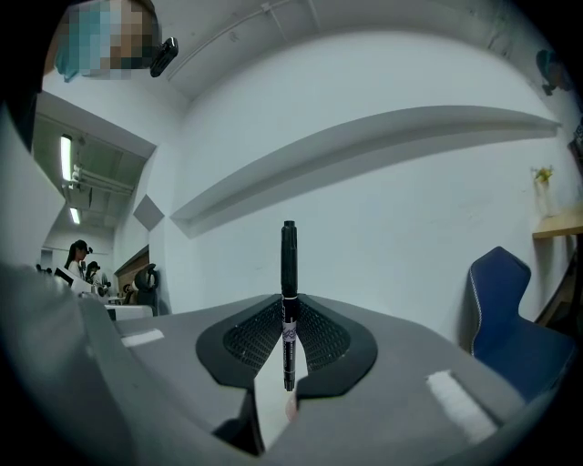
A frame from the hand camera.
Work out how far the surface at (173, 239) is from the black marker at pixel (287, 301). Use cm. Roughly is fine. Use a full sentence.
Measured in 3D, the distance from the surface at (173, 239) to the black marker at pixel (287, 301) is 103 centimeters.
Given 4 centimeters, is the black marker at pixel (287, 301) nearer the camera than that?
No.
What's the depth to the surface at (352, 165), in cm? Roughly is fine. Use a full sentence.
The range from the camera to the surface at (352, 165) is 57 centimeters.
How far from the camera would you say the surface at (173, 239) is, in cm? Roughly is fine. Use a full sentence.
The distance between the lens and the surface at (173, 239) is 75 centimeters.
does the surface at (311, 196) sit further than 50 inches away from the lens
No.
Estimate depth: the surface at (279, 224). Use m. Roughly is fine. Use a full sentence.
The surface at (279, 224) lies at roughly 0.65 meters from the camera.
